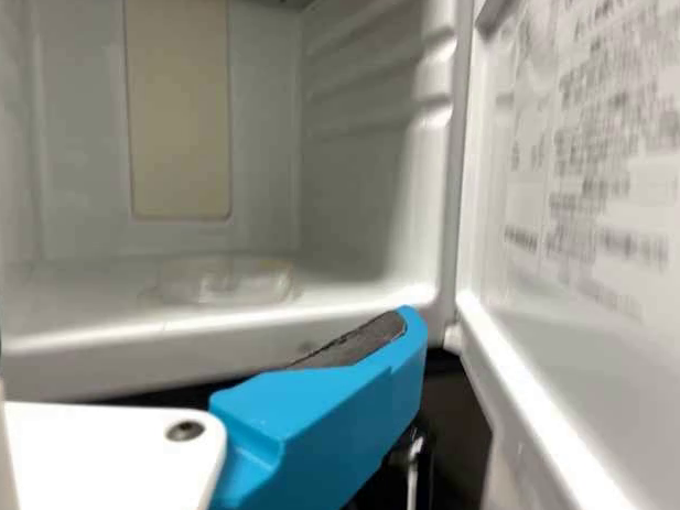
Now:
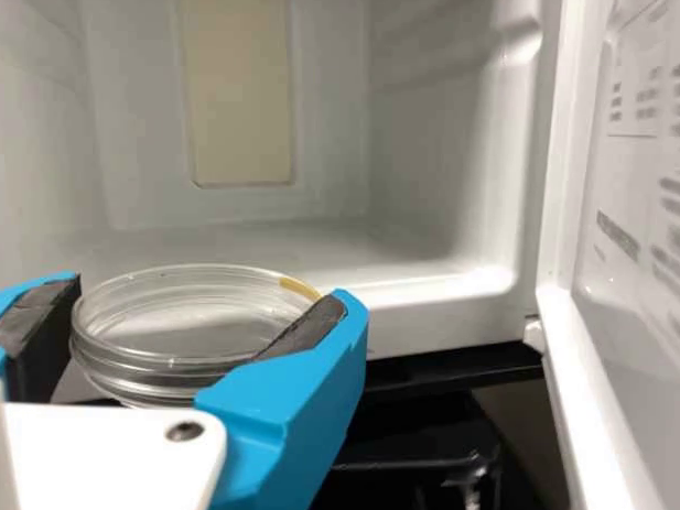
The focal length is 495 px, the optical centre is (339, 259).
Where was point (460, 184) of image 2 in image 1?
[388, 220]
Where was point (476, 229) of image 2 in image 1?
[403, 256]
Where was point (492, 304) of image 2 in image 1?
[420, 313]
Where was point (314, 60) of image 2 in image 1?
[252, 110]
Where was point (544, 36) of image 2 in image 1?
[454, 108]
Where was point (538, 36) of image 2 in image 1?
[449, 108]
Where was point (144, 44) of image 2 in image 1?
[92, 84]
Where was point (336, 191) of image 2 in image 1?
[269, 227]
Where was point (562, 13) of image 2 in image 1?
[468, 93]
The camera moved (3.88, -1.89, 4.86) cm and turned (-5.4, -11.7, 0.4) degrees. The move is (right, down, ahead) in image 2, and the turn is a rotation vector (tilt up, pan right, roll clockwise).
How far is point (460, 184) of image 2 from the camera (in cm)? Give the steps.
Same point in image 1: (388, 220)
Lens distortion: small
Corrected for the turn = (388, 220) rotated by (5.4, 11.7, -0.4) degrees = (495, 169)
Parallax in x = 495 - 460 = 35 px
Pixels from centre = 495 - 339 = 156 px
Depth = (focal length * move right - pixels from centre * move ahead) / parallax = (495 * 3.88 - 156 * 4.86) / 35 = (1920.6 - 758.16) / 35 = 1162.44 / 35 = 33.2 cm
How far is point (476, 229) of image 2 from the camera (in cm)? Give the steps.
Same point in image 1: (403, 256)
Lens distortion: small
Corrected for the turn = (403, 256) rotated by (5.4, 11.7, -0.4) degrees = (511, 207)
Parallax in x = 511 - 476 = 35 px
Pixels from centre = 511 - 339 = 172 px
Depth = (focal length * move right - pixels from centre * move ahead) / parallax = (495 * 3.88 - 172 * 4.86) / 35 = (1920.6 - 835.92) / 35 = 1084.68 / 35 = 31.0 cm
